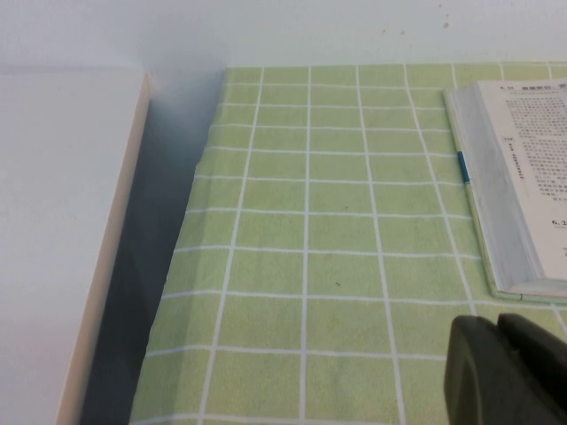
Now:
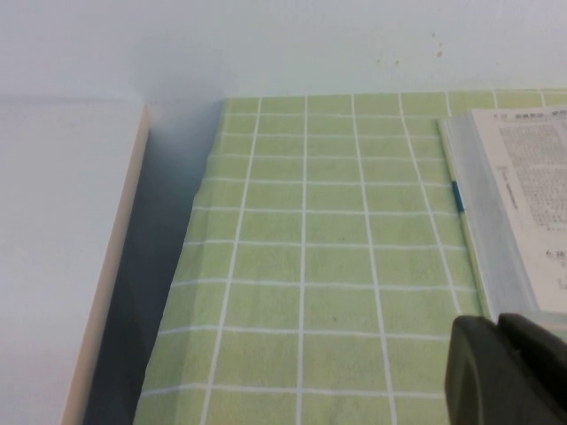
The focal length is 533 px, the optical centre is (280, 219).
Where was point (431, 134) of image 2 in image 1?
[436, 105]
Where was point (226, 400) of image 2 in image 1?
[230, 361]
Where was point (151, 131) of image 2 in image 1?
[151, 101]
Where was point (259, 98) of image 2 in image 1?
[261, 68]
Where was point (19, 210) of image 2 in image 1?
[20, 176]
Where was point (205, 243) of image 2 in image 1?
[207, 210]
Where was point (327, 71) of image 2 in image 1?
[331, 41]
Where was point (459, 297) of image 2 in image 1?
[463, 264]
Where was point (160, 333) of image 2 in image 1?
[164, 297]
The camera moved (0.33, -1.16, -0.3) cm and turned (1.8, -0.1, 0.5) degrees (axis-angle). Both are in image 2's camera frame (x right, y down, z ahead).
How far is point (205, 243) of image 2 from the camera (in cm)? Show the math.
Same point in image 1: (207, 210)
Lens distortion: small
With the camera's turn undone = (207, 210) rotated by (-1.8, 0.1, -0.5) degrees = (208, 227)
Shift in y = 227 - 243 = -16 px
Pixels from centre = 227 - 219 = 8 px
Depth = (focal length * move down - pixels from centre * move ahead) / shift = (533 * (-1.16) - 8 * (-0.3)) / (-16) = (-618.28 - (-2.4)) / (-16) = -615.88 / (-16) = 38.5 cm
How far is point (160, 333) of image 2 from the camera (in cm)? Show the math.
Same point in image 1: (164, 297)
Lens distortion: small
With the camera's turn undone = (164, 297) rotated by (-1.8, 0.1, -0.5) degrees = (165, 315)
Shift in y = 315 - 333 = -18 px
Pixels from centre = 315 - 219 = 96 px
Depth = (focal length * move down - pixels from centre * move ahead) / shift = (533 * (-1.16) - 96 * (-0.3)) / (-18) = (-618.28 - (-28.8)) / (-18) = -589.48 / (-18) = 32.7 cm
